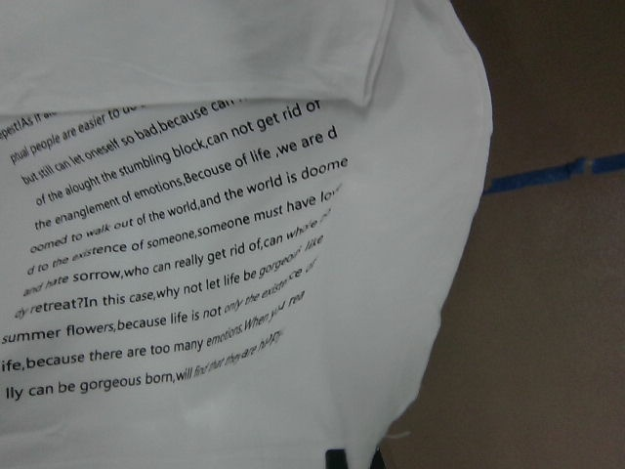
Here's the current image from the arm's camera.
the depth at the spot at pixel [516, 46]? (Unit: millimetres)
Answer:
269mm
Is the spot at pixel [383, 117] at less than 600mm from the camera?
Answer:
yes
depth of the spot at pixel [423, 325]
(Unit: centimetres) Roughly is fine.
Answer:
21cm
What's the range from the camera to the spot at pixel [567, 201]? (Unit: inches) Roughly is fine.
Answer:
12in
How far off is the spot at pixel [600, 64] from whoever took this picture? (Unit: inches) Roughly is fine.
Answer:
10in
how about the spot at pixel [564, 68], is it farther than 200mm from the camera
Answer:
yes
